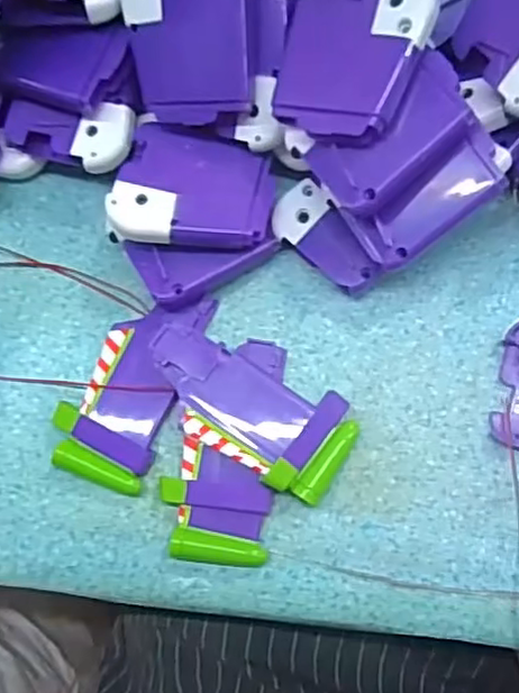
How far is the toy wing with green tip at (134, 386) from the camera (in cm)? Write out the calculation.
Opposite edges: (201, 300), (121, 493)
Physical size ≈ 8.6 cm
Size in the image = √((201 − 121)² + (493 − 300)²) = 209 px
Focal length ≈ 700 px
Depth = focal length × physical size ÷ size in the image = 700 × 8.6 ÷ 209 = 28.8 cm
